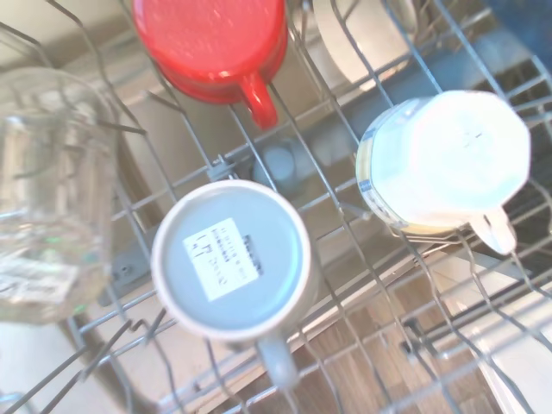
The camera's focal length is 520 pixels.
Reading the picture as a north-up map, is the red mug seen at 211,39 further south than the white mug seen at 443,163? No
Suppose the camera were aimed squarely at the white mug seen at 443,163. Which way, right or left, should it pan to center the red mug seen at 211,39? Left
If this photo were rotated 90 degrees counterclockwise, would the white mug seen at 443,163 be above or below the red mug seen at 211,39? Above
In a coordinate system for this image where y increases upward, would the red mug seen at 211,39 get a higher y value than the white mug seen at 443,163? Yes
